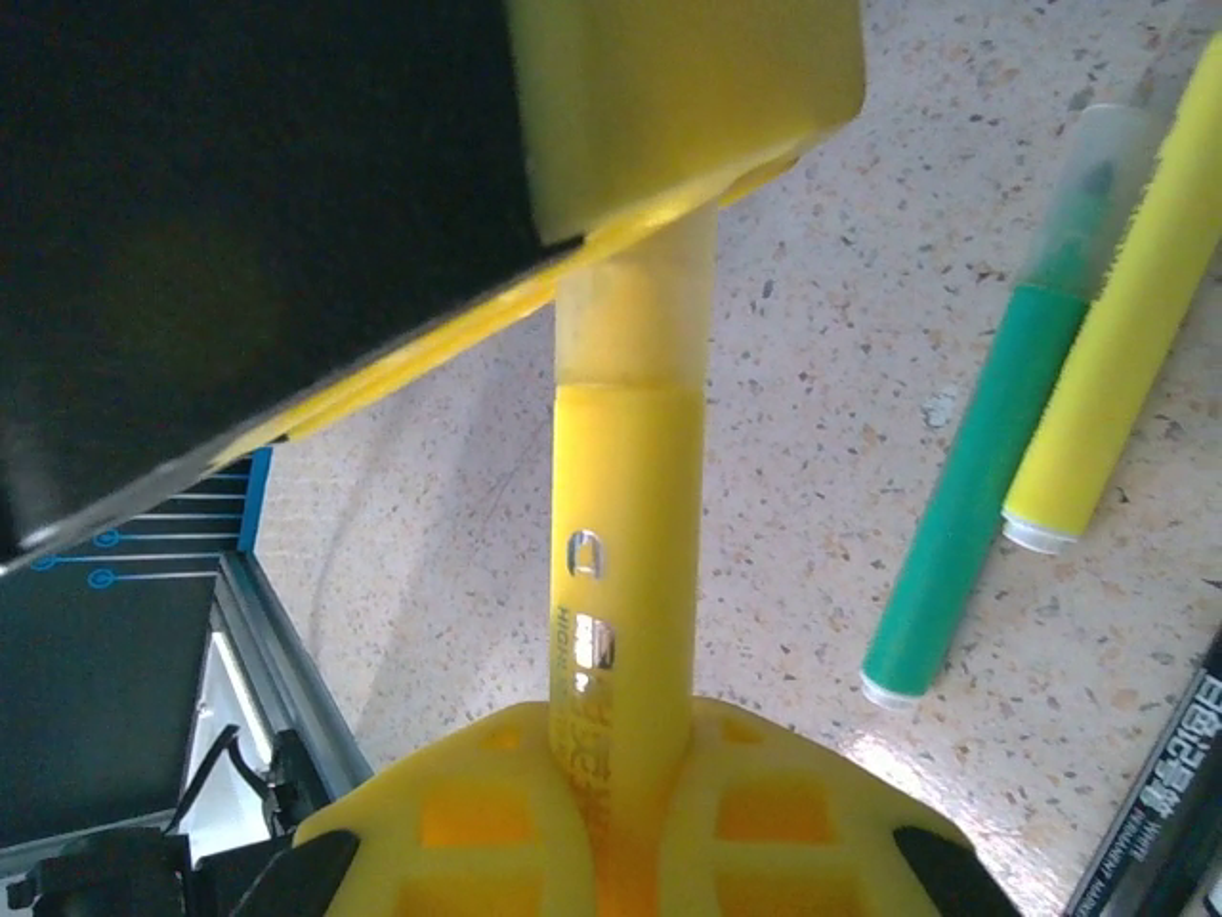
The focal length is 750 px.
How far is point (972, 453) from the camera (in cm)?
16.0
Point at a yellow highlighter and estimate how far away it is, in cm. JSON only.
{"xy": [1121, 344], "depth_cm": 14.0}
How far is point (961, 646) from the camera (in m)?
0.172
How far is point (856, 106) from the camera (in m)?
0.061
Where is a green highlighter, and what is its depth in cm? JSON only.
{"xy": [1110, 163], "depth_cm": 15.3}
